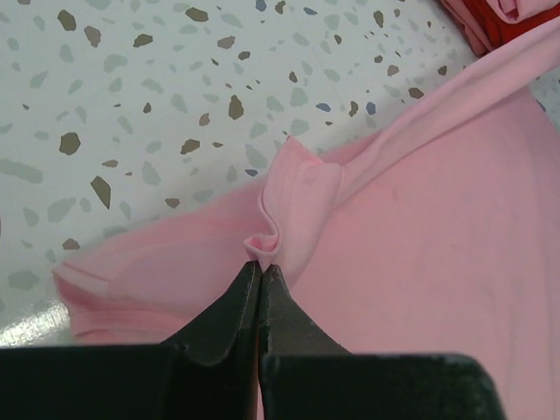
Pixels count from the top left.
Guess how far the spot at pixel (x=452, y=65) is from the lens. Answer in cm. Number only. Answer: 46.2
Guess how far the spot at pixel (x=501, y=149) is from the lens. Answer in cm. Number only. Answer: 45.0
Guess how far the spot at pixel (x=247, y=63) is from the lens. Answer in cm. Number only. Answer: 36.2
